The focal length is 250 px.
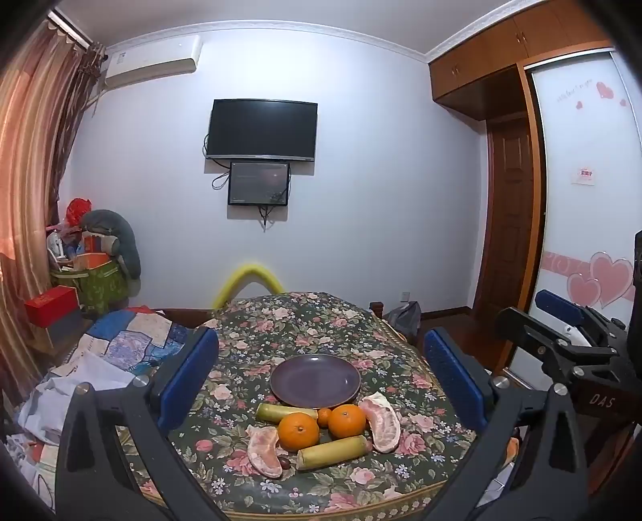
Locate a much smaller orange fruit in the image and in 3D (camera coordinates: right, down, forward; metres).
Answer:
(324, 417), at (0.004, 0.278, 0.368)

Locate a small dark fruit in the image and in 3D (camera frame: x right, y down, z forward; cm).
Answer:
[285,463], at (-5.3, 30.1, 26.7)

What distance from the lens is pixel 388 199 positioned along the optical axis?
1.82 m

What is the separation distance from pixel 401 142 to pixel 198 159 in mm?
1525

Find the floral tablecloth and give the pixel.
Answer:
[313,321]

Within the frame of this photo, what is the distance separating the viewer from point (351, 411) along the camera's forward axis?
348mm

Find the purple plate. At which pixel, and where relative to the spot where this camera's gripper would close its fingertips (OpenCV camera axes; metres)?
[316,381], offset (-0.012, 0.240, 0.374)

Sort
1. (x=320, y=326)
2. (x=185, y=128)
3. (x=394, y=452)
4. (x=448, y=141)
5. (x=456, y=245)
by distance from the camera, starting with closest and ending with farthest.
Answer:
(x=394, y=452) → (x=320, y=326) → (x=185, y=128) → (x=448, y=141) → (x=456, y=245)

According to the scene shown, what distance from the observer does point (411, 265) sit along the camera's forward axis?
2.00 metres

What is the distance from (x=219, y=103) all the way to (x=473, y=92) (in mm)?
1918

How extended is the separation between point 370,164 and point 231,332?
1.51m

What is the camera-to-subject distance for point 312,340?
0.74 meters

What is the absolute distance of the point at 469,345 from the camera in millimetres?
1741

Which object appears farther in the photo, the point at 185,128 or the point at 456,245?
the point at 456,245

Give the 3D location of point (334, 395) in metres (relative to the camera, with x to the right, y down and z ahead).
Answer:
(0.025, 0.282, 0.451)

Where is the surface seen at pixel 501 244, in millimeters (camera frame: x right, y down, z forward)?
(1651, -127, 1839)

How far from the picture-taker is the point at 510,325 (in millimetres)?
116

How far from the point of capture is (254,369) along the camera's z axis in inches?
21.57

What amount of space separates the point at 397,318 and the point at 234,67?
2209mm

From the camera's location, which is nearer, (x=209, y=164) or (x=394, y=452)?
(x=394, y=452)

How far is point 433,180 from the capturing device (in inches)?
74.36
